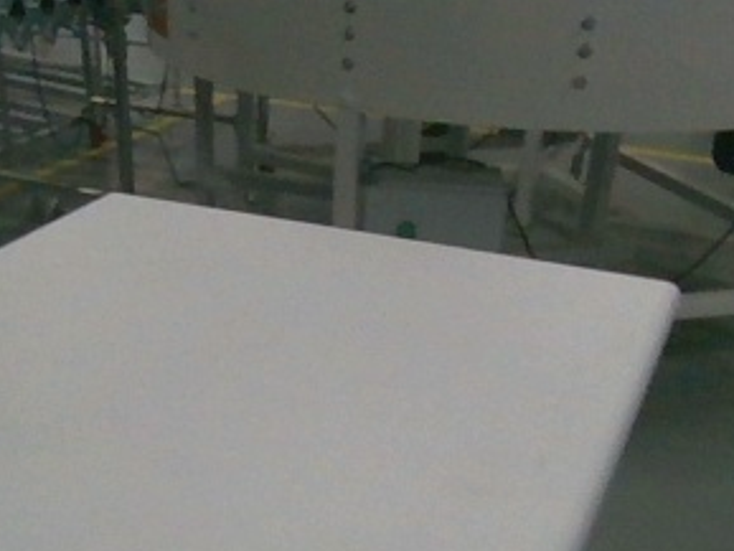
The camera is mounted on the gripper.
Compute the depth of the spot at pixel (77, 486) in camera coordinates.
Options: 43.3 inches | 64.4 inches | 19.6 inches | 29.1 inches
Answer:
19.6 inches
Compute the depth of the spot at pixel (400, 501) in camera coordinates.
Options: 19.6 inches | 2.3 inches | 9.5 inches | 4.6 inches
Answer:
19.6 inches
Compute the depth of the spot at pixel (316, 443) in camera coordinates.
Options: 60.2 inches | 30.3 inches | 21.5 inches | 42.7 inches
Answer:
21.5 inches
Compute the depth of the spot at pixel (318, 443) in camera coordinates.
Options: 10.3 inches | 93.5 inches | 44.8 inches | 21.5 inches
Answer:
21.5 inches
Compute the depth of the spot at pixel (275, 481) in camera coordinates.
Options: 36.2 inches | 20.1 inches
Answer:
20.1 inches
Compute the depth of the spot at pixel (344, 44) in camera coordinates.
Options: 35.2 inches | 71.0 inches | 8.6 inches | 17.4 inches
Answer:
71.0 inches
